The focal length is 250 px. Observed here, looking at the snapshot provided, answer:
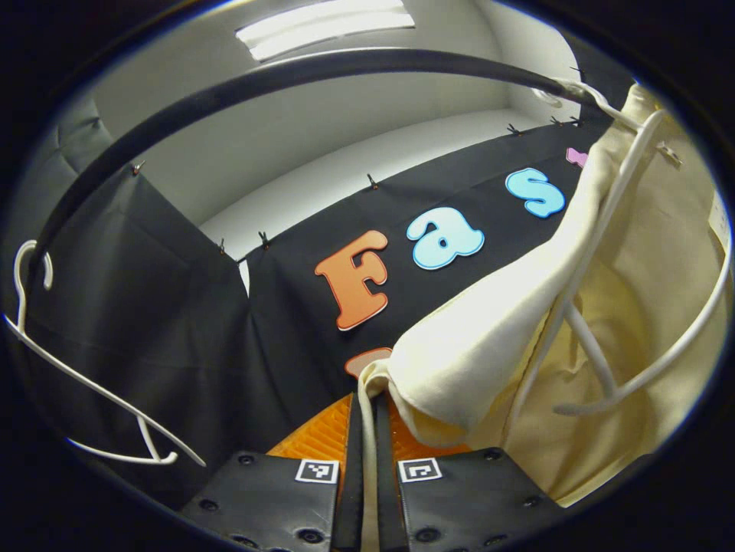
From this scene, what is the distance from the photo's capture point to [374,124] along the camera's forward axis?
4.700 feet

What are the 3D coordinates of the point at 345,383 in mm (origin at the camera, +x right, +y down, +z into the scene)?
(-68, 380, 694)

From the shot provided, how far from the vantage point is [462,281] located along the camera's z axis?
60.9 cm

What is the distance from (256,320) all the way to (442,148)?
1.47 metres

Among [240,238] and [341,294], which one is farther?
[240,238]

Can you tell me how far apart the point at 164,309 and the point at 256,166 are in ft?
4.41

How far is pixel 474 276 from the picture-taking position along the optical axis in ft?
1.96

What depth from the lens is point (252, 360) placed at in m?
0.75

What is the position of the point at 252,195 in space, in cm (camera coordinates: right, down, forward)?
(-85.1, -68.2, 158.3)

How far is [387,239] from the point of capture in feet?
2.57

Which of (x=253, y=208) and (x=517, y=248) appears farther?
(x=253, y=208)

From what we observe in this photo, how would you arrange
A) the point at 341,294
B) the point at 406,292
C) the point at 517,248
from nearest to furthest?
the point at 517,248 < the point at 406,292 < the point at 341,294

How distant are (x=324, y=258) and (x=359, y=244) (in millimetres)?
148

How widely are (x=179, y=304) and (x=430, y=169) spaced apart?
39.61 inches

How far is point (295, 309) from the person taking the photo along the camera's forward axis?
2.827 ft

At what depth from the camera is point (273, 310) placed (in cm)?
89.1

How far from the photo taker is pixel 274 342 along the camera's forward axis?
0.82 m

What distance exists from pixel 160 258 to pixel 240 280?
0.46 meters

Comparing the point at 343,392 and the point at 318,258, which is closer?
the point at 343,392

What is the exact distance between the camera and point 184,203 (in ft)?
4.55

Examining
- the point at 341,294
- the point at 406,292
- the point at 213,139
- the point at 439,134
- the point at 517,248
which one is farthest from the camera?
the point at 439,134

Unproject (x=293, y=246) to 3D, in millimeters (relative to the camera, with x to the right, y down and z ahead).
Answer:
(-310, -141, 987)

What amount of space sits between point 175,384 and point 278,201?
4.347 ft
